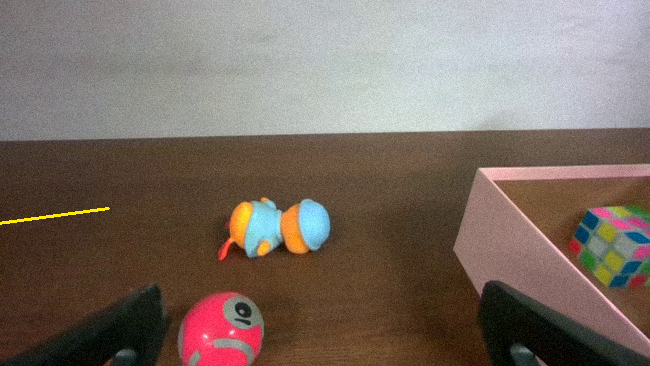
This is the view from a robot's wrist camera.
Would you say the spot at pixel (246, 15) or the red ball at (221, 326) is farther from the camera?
The spot at pixel (246, 15).
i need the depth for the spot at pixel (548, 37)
58.3 cm.
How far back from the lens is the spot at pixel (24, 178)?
47.3 cm.
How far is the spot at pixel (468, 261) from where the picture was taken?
32.1 cm.
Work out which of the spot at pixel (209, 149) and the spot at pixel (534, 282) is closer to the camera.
The spot at pixel (534, 282).
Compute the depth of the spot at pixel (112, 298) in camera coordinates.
29.8 cm.
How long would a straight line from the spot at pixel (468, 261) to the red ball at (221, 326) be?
23.4 cm.
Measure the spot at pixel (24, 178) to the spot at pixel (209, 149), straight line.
25.9 cm.
